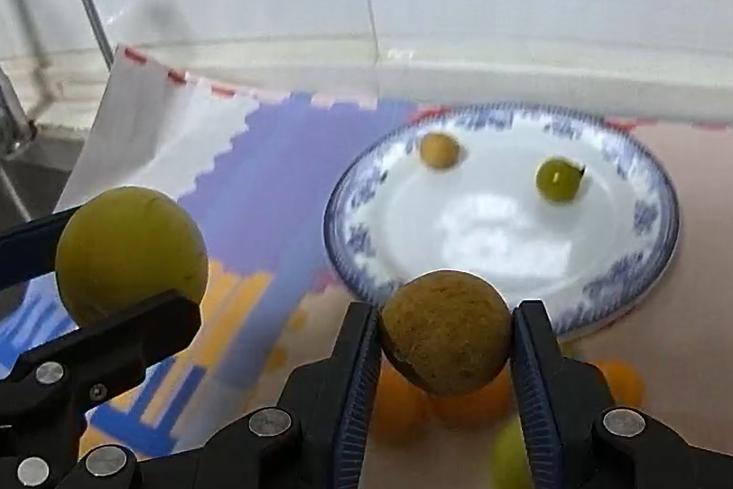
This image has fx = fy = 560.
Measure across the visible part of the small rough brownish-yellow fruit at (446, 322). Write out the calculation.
True span ≈ 2.6 cm
Endpoints: (446, 270), (446, 395)
Span in pixels = 395 - 270 = 125 px
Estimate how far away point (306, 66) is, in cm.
46.7
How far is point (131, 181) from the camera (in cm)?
43.7
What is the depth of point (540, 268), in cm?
30.7
